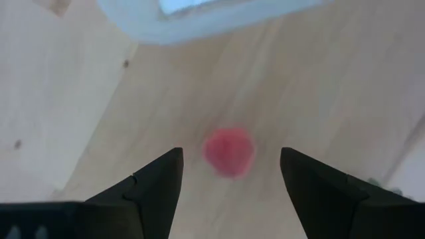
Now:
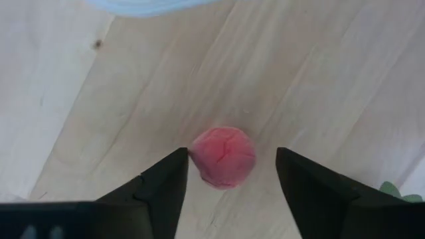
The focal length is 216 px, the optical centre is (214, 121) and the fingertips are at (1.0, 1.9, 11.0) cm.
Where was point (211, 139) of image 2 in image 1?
[218, 138]
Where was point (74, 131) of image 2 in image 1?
[104, 132]
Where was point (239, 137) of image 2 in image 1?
[241, 137]
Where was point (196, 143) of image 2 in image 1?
[206, 142]
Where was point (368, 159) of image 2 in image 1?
[354, 156]
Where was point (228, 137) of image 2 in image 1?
[232, 137]
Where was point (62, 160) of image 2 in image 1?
[94, 154]
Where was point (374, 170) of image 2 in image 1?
[361, 167]
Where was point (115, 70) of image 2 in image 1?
[138, 84]
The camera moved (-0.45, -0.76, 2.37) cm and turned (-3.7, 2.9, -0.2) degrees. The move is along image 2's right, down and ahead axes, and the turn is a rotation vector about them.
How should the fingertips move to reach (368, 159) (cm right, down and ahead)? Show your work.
Match in image 1: (354, 156)
Lens distortion: small
Corrected for the turn = (354, 156) rotated by (3.7, -2.9, 0.2) degrees = (338, 141)
Disparity in x = 338 - 368 = -30 px
Pixels from centre = 338 - 214 = 124 px
Depth = (focal length · move right - pixels from centre · move ahead) / disparity = (216 · (-0.45) - 124 · 2.37) / (-30) = (-97.2 - 293.88) / (-30) = -391.08 / (-30) = 13.0 cm
Right of the camera = (x - centre x) · depth / focal length = (368 - 214) · 13.0 / 216 = 9.3 cm
Down from the camera = (y - centre y) · depth / focal length = (159 - 121) · 13.0 / 216 = 2.3 cm
Offset = (right, down, depth) - fingertips = (9.3, 2.3, 13.0) - (1.0, 1.9, 11.0) = (8.3, 0.4, 2.0) cm
Between the fingers? no
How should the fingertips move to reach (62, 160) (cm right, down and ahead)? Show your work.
Match in image 1: (94, 154)
Lens distortion: small
Corrected for the turn = (94, 154) rotated by (3.7, -2.9, 0.2) degrees = (80, 140)
Disparity in y = 140 - 160 = -20 px
Pixels from centre = 140 - 121 = 19 px
Depth = (focal length · move down - pixels from centre · move ahead) / disparity = (216 · (-0.76) - 19 · 2.37) / (-20) = (-164.16 - 45.03) / (-20) = -209.19 / (-20) = 10.5 cm
Right of the camera = (x - centre x) · depth / focal length = (62 - 214) · 10.5 / 216 = -7.4 cm
Down from the camera = (y - centre y) · depth / focal length = (160 - 121) · 10.5 / 216 = 1.9 cm
Offset = (right, down, depth) - fingertips = (-7.4, 1.9, 10.5) - (1.0, 1.9, 11.0) = (-8.4, 0.0, -0.5) cm
Between the fingers? no
